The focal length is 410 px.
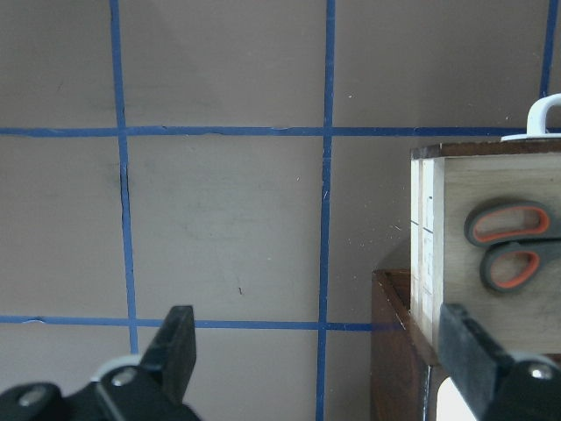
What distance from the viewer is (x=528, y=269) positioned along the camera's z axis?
1.139 ft

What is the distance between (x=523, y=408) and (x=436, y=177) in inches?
9.31

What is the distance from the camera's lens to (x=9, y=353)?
0.514 meters

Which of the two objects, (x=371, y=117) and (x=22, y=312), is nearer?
(x=371, y=117)

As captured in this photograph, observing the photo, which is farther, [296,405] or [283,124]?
[296,405]

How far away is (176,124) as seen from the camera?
0.462 m

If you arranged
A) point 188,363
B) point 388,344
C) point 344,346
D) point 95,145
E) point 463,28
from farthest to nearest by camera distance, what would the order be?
point 344,346 > point 95,145 > point 463,28 > point 388,344 > point 188,363

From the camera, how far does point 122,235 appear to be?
0.484m

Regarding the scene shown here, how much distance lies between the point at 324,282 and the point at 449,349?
354mm

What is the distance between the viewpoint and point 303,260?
18.99 inches

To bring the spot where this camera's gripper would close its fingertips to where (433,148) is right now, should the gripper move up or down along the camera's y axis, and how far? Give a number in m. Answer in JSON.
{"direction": "up", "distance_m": 0.082}

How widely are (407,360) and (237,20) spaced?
37.6cm

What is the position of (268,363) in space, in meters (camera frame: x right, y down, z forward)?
(-0.023, 0.190, 0.505)

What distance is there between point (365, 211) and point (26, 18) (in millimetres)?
434

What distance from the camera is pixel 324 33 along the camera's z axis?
442mm

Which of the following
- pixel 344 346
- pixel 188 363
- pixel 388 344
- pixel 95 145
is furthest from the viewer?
pixel 344 346

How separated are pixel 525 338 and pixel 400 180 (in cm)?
19.8

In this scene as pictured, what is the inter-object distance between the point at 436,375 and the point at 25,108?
49.6 cm

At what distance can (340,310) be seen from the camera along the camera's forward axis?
1.611 ft

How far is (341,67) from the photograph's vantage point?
447 millimetres

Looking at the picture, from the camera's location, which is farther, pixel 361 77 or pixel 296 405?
pixel 296 405

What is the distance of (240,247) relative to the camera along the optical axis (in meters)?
0.483

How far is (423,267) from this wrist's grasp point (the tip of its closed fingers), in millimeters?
200

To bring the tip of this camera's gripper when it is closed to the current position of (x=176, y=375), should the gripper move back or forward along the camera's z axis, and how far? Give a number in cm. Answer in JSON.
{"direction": "back", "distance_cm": 4.0}

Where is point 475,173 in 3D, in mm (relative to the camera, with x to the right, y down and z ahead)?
(156, -30, 339)

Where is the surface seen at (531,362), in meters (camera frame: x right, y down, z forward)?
(0.062, 0.039, 0.104)

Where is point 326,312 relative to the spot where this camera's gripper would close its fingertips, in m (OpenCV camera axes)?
(0.036, 0.085, 0.333)
